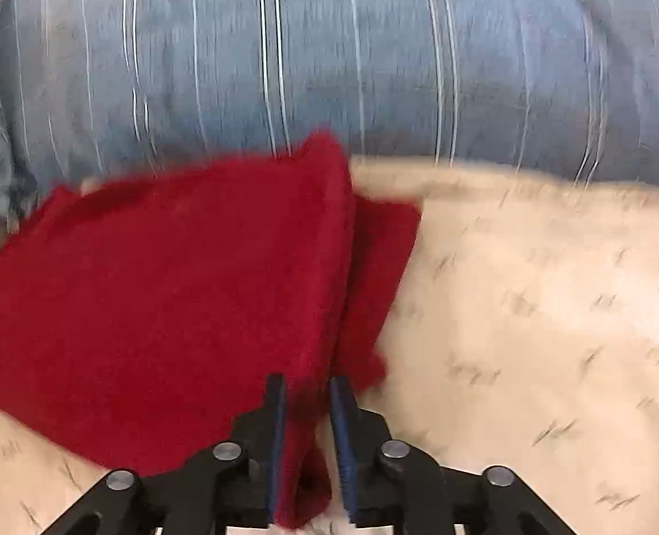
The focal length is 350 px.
In three-dimensional space, how far apart are the surface at 12,294 and the surface at 62,384 (millimeters)? Answer: It's about 123 millimeters.
What is the direct line distance between the surface at 387,137 and the surface at 473,29 (millimeters)? Answer: Around 136 millimeters, point to point.
The surface at 473,29 and the surface at 143,397: which one is nearer to the camera? Answer: The nearer one is the surface at 143,397.
The surface at 62,384 closer than 300 millimeters to the lens? Answer: Yes
Check whether the distance from the camera to the surface at 138,104 exceeds 100 millimeters. Answer: Yes
What's the range from the camera to the surface at 12,294 (millimeters)? Answer: 194 millimeters from the camera.
If I'm looking through this camera, how far away is the surface at 387,137 (millimeters)? Answer: Somewhere near 307 millimeters.
